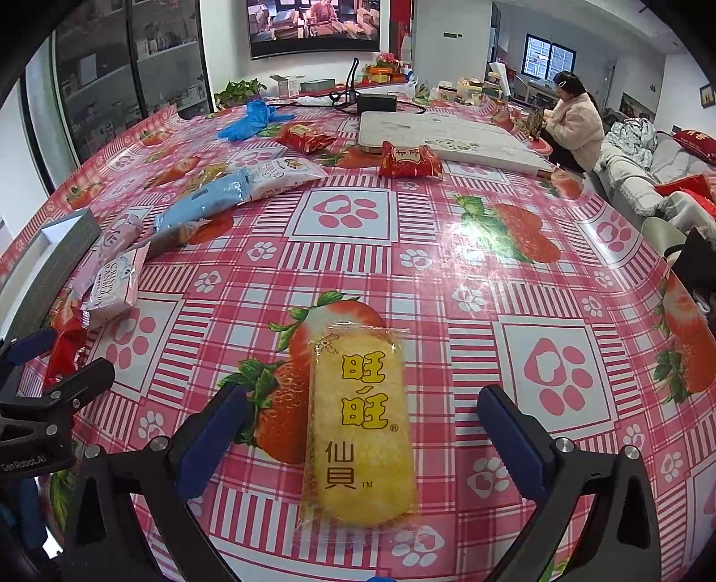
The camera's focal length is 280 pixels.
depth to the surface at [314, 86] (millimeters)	1800
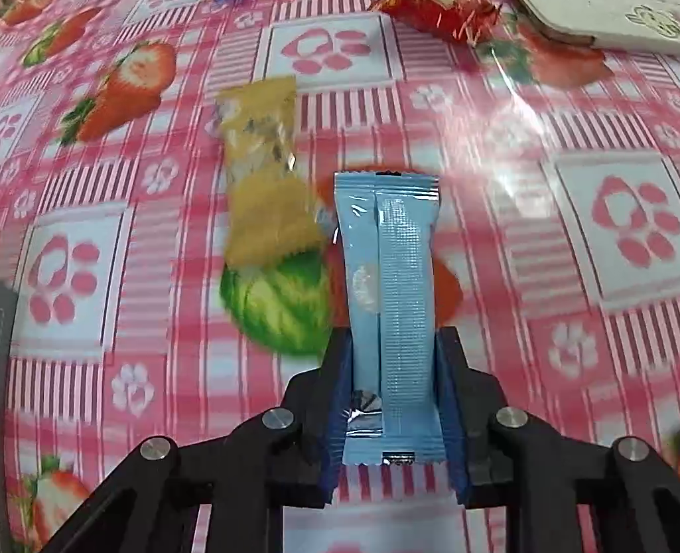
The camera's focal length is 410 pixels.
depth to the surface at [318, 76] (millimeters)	180
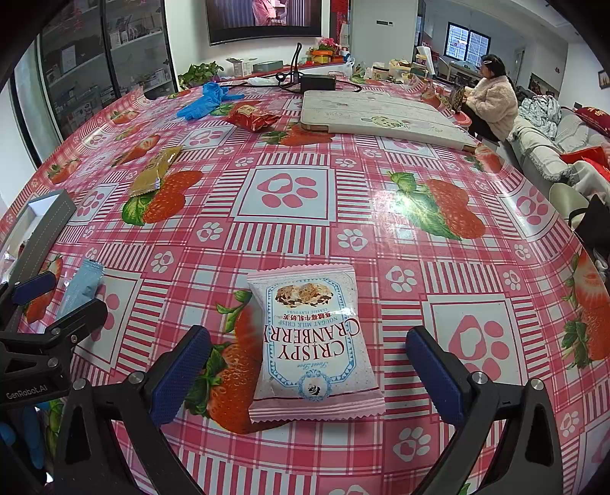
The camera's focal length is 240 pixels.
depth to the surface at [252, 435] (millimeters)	82
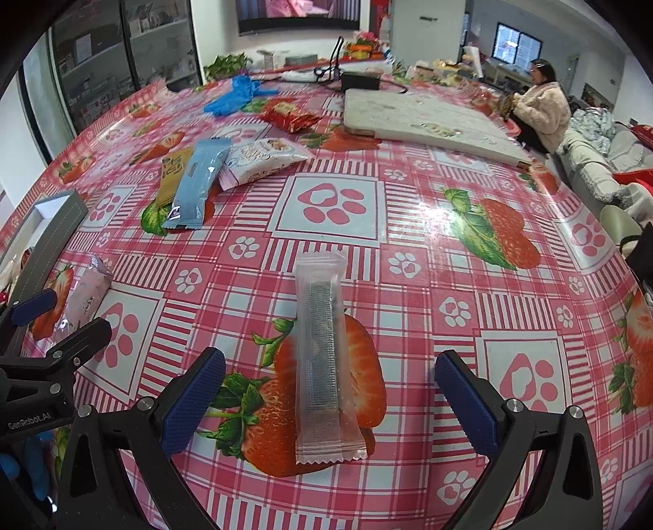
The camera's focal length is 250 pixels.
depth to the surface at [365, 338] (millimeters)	117
